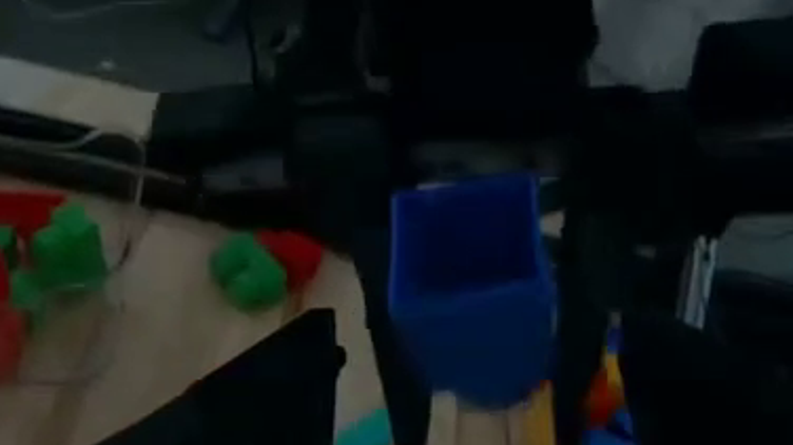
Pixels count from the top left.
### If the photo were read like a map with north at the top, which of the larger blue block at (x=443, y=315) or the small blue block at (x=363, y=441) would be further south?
the small blue block

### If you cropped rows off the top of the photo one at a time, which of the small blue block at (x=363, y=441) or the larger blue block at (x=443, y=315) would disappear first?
the larger blue block

